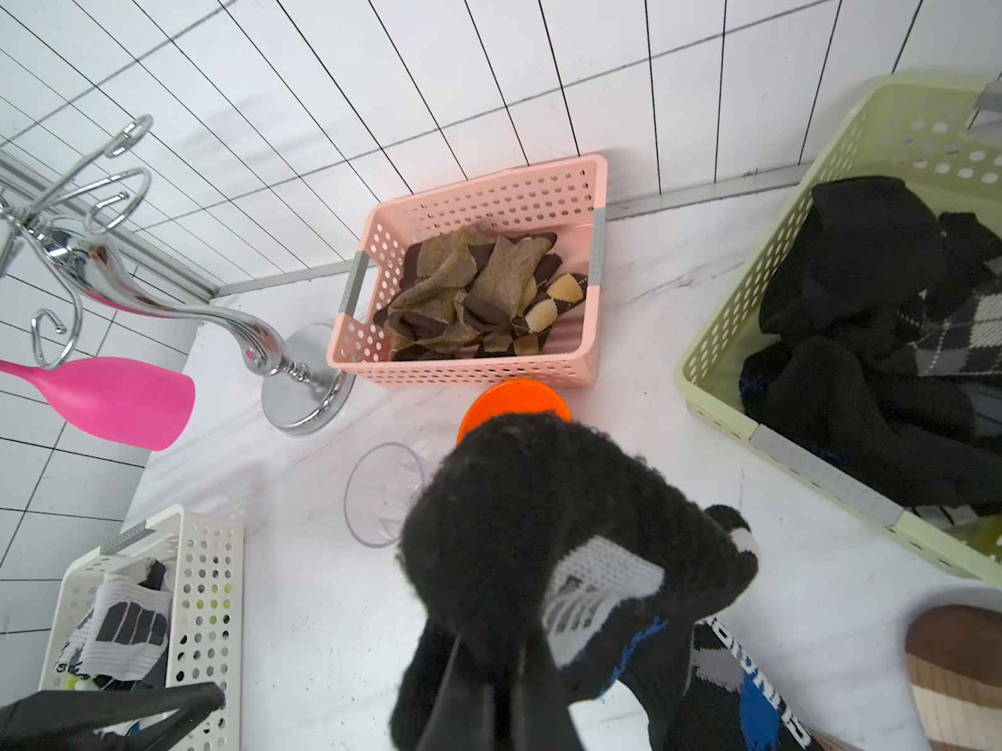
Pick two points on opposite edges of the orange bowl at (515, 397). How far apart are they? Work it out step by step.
Real span ~ 9.0 cm
Edge pixels: (464, 416), (559, 396)
Span in pixels = sqrt((559 - 464)**2 + (416 - 396)**2) = 97 px
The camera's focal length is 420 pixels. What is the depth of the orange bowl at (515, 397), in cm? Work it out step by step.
Depth = focal length * real span / span in pixels = 420 * 9.0 / 97 = 39.0 cm
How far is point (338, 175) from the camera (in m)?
0.527
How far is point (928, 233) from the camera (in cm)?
28.4
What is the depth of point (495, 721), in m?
0.064
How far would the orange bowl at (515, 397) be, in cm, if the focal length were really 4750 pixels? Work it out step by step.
Depth = focal length * real span / span in pixels = 4750 * 9.0 / 97 = 440.7 cm
